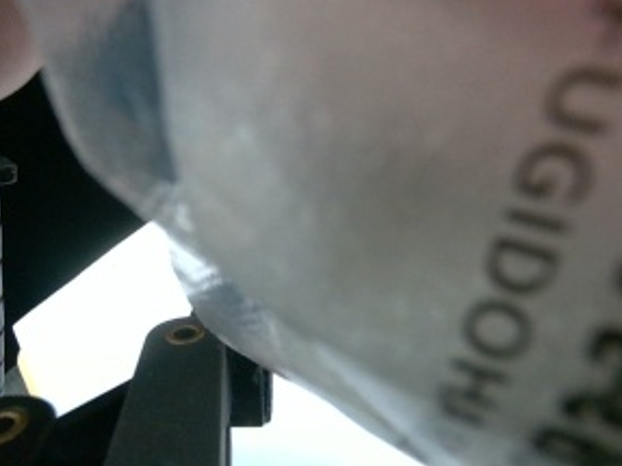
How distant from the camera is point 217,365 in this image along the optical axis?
79mm

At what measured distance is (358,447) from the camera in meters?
0.234

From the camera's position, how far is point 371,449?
231mm

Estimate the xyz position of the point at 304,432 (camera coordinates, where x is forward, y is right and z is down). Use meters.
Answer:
(0.248, -0.003, 0.105)

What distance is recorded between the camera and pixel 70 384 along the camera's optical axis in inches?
12.70

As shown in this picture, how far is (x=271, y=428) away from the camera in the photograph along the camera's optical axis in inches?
10.04

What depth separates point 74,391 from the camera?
31.8 centimetres

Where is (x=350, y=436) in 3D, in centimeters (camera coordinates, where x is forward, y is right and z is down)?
(23.9, 2.0, 10.4)

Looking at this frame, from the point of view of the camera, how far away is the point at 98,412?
0.074 metres

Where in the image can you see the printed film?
[447, 193]

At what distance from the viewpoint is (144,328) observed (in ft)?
1.098
